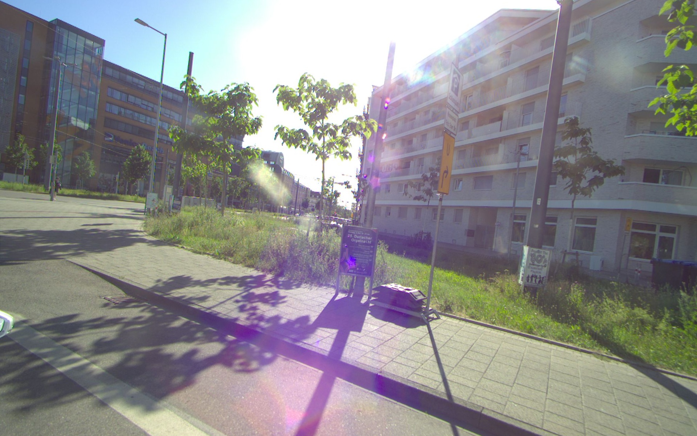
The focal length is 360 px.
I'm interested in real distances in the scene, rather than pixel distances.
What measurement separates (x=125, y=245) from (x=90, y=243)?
77 cm

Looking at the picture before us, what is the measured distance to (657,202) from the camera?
21004 mm

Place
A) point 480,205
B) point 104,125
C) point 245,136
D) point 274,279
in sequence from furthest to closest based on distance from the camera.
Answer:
point 104,125, point 480,205, point 245,136, point 274,279

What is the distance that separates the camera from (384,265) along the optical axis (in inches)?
323

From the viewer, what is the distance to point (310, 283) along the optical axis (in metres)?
7.33

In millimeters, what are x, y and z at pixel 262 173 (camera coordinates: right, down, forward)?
(-10006, -5914, 40866)

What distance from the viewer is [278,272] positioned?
25.8 ft

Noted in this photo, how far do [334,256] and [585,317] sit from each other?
536 centimetres

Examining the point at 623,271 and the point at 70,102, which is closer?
the point at 623,271

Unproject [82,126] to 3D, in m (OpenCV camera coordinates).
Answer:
(-52.28, -19.10, 70.10)

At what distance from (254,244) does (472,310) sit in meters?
5.63

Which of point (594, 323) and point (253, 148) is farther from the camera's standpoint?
point (253, 148)

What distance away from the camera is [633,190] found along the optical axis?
21395mm

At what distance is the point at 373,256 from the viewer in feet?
21.9

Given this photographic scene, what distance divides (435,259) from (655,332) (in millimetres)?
10196

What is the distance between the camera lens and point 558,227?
85.8 feet

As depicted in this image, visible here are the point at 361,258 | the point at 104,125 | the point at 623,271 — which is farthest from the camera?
the point at 104,125

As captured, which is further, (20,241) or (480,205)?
(480,205)

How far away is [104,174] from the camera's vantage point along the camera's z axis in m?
77.6

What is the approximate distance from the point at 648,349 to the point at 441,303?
318cm

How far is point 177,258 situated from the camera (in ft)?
27.4

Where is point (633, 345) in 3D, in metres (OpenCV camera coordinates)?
(4.46, 1.78, 5.63)

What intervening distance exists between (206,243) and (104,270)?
3.76 meters
